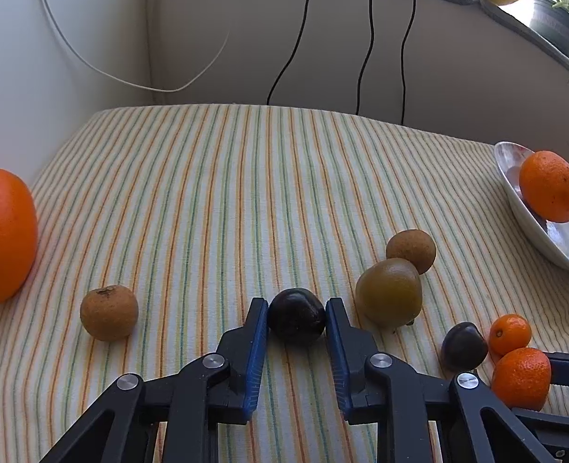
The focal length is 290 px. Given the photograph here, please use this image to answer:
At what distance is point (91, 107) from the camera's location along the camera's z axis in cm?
23.0

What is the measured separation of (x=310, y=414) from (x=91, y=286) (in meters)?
0.121

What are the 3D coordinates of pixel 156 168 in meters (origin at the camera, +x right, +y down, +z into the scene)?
(-0.087, -0.043, 0.179)

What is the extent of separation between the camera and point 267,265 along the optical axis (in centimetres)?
14.2

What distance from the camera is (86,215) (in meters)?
0.148

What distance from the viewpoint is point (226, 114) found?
0.754 ft

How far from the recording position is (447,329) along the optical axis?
12.6cm

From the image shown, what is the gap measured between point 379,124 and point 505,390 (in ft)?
0.782

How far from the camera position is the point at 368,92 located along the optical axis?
0.379 meters

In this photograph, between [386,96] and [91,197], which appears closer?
[91,197]

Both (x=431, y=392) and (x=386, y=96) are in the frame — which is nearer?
(x=431, y=392)

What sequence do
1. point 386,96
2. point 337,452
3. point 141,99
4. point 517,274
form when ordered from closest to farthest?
point 337,452
point 517,274
point 141,99
point 386,96

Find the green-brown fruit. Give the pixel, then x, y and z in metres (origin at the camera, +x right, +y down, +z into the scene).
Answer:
(389, 292), at (0.044, 0.026, 0.114)

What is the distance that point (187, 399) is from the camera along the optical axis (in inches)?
2.46

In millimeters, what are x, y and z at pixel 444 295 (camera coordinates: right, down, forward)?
(89, 36, 139)

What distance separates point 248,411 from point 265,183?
0.136m

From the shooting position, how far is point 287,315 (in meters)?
0.110

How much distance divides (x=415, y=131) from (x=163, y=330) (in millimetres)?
273

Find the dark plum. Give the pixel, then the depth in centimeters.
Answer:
[296,317], 11.0 centimeters
